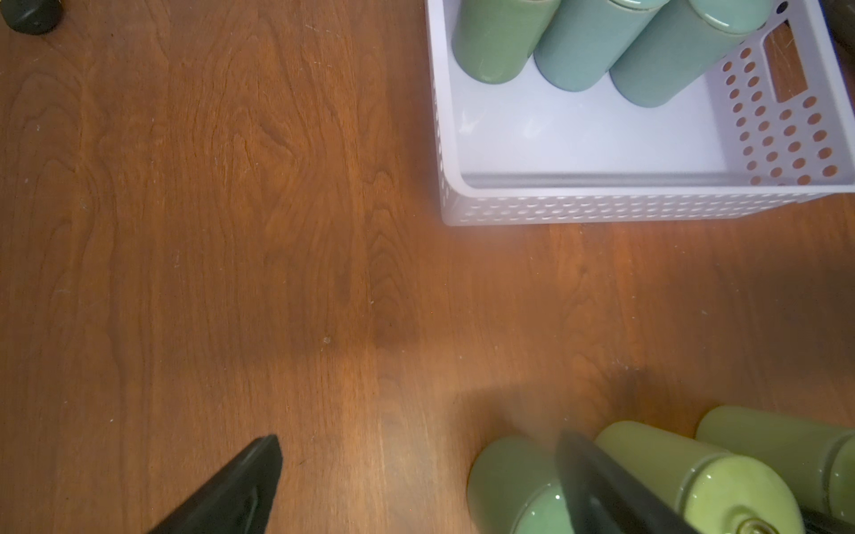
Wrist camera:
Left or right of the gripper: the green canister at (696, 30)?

right

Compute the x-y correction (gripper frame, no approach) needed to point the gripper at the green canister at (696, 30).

0.223 metres to the right / 0.143 metres up

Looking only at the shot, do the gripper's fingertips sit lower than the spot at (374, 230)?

yes

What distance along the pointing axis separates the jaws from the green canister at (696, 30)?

about 0.238 metres

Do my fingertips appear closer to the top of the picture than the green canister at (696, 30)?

no

